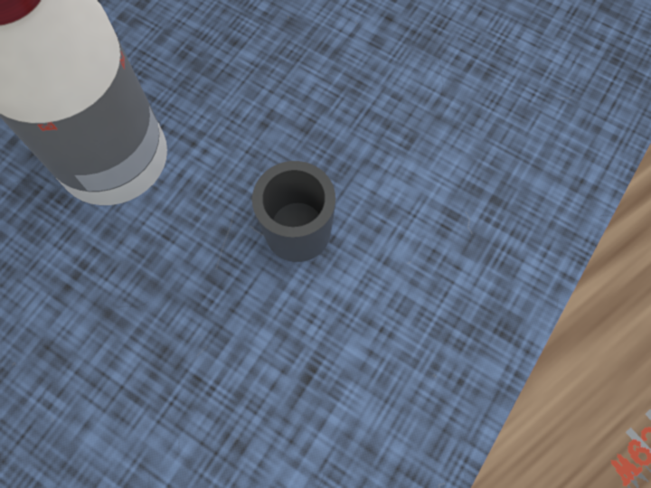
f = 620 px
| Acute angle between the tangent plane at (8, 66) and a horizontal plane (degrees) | 60 |
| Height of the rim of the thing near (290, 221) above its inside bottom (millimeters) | 31 |
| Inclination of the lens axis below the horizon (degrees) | 70 |
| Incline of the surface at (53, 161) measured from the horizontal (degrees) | 90 |
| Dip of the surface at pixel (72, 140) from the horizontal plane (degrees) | 90 |
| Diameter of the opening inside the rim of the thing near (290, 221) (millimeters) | 26 |
